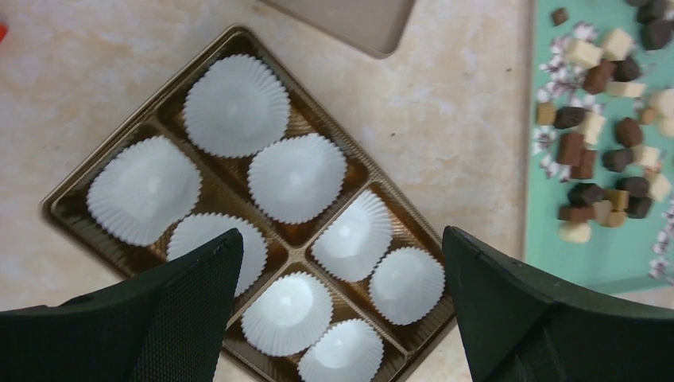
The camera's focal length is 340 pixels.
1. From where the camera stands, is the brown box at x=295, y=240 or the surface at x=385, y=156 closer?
the brown box at x=295, y=240
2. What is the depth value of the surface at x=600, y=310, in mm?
61 millimetres
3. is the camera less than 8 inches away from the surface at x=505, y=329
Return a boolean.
true
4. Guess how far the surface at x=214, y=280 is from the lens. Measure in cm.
11.6 centimetres
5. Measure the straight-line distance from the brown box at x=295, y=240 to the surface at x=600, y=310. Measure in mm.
251 millimetres
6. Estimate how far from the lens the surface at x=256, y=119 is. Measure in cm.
29.6 centimetres
